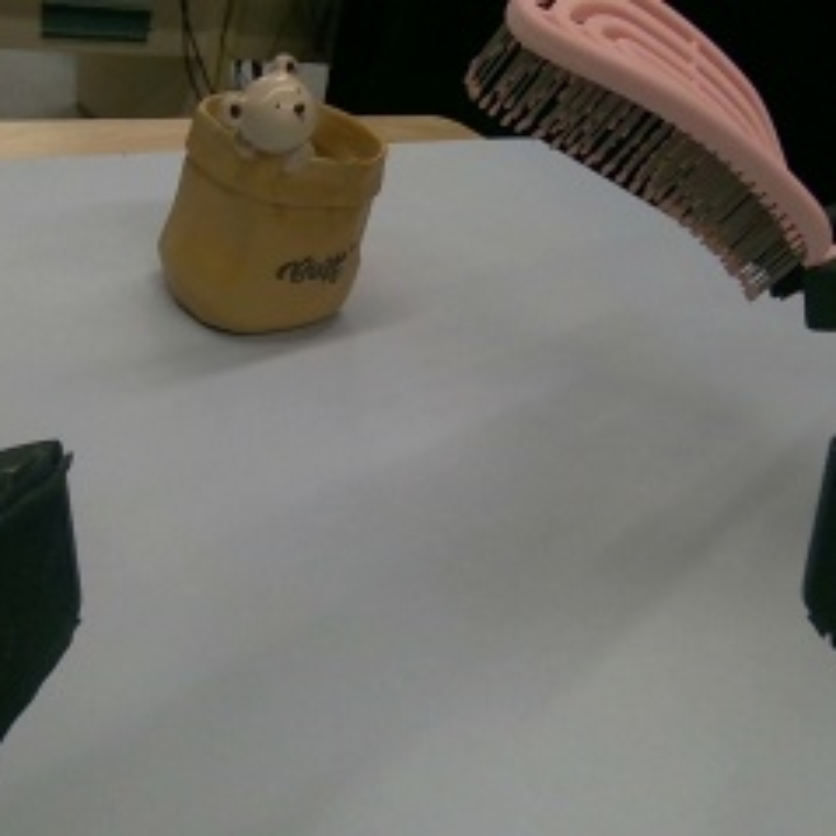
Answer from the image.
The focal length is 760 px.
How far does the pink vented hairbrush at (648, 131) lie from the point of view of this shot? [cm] 19.9 cm
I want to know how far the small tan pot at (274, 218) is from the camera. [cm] 28.1 cm
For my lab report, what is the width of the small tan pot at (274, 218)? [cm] 7.4 cm
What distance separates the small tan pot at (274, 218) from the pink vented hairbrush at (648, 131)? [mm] 135 mm
